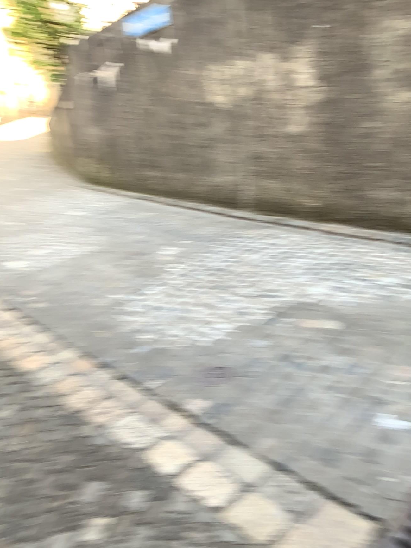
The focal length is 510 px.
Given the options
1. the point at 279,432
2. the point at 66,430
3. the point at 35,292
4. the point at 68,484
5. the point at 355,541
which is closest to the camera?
the point at 355,541

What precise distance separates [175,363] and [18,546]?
46.0 inches

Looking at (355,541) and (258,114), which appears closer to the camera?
(355,541)

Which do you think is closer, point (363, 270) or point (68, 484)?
point (68, 484)

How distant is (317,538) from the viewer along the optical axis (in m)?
1.51

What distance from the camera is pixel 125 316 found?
131 inches

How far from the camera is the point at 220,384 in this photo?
2.40 metres

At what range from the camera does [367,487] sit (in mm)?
1702

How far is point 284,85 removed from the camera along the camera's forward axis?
15.1 ft

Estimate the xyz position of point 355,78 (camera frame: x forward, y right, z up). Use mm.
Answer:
(4008, 1193, 1550)

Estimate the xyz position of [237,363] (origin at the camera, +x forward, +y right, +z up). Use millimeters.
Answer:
(2570, 161, -455)

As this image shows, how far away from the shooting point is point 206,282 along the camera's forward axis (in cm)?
366

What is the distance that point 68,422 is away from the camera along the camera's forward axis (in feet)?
7.38

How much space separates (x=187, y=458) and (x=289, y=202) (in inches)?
133

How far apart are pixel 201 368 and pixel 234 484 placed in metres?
0.85

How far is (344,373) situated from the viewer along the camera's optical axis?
2346 millimetres

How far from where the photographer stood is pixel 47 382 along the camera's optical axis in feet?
8.62

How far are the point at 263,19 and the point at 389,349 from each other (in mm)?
3493

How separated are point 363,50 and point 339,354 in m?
2.61

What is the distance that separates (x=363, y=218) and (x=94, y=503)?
10.7 feet

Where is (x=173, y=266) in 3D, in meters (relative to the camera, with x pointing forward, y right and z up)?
(4.09, -0.26, 0.06)

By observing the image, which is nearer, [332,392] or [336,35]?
[332,392]

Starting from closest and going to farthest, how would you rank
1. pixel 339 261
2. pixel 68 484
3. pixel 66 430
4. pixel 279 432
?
pixel 68 484, pixel 279 432, pixel 66 430, pixel 339 261
